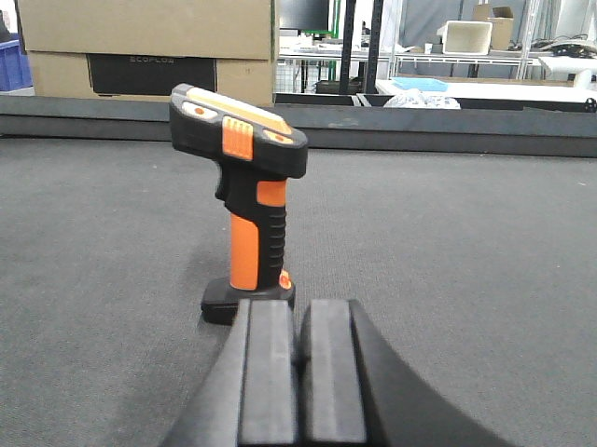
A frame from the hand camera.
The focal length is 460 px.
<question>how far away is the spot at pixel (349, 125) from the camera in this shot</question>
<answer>90.3 cm.</answer>
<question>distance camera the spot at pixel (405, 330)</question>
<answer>38.1 cm.</answer>
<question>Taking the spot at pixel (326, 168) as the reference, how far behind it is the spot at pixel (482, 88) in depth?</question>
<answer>139.7 cm.</answer>
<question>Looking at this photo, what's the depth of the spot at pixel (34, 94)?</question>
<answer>93.0 cm.</answer>
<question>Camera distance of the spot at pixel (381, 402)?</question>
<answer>7.8 cm.</answer>
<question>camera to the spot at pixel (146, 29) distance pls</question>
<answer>87.7 cm.</answer>
